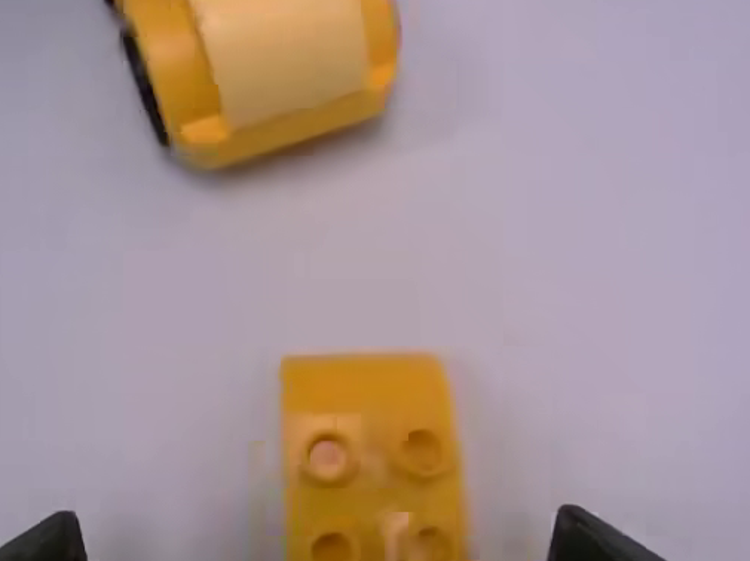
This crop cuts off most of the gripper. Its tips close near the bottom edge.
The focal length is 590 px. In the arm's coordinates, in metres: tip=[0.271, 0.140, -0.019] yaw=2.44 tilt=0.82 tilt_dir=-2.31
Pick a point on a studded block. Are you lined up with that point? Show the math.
Studded block: pixel (377, 500)
Going straight down, the gripper lands at: (319, 542)
Error right in the picture ≈ 0.010 m
Error up in the picture ≈ 0.006 m
Picture right, in the arm's axes = (cos(yaw), sin(yaw)) = (cos(2.44), sin(2.44)) = (-0.764, 0.645)
Picture up, in the arm's axes = (-sin(yaw), cos(yaw)) = (-0.645, -0.764)
Move = error right × picture right + error up × picture up = 0.010 × (-0.764, 0.645) + 0.006 × (-0.645, -0.764) = (-0.012, 0.002) m
New position = tip + move = (0.271, 0.140) + (-0.012, 0.002) = (0.259, 0.142) m
Distance to move = √((-0.012)² + 0.002²) = 0.012 m
Lined up (within 0.02 m)? 0.012 < 0.02, so yes
